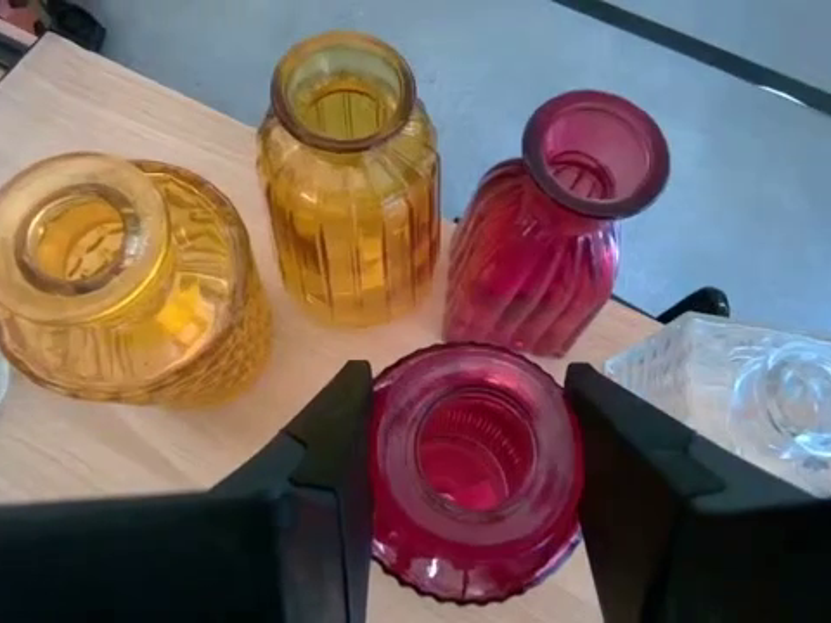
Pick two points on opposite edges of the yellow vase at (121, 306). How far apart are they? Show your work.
True span ~ 5.7 cm
Opposite edges: (115, 399), (132, 161)
Span in pixels = sqrt((132 - 115)**2 + (399 - 161)**2) = 239 px
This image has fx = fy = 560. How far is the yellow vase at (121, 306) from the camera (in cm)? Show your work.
Depth = focal length * true span / span in pixels = 560 * 5.7 / 239 = 13.4 cm
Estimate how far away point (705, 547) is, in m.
0.061
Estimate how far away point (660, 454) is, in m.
0.071
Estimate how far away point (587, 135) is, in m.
0.131
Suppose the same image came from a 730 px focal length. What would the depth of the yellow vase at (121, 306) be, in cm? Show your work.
Depth = focal length * true span / span in pixels = 730 * 5.7 / 239 = 17.4 cm
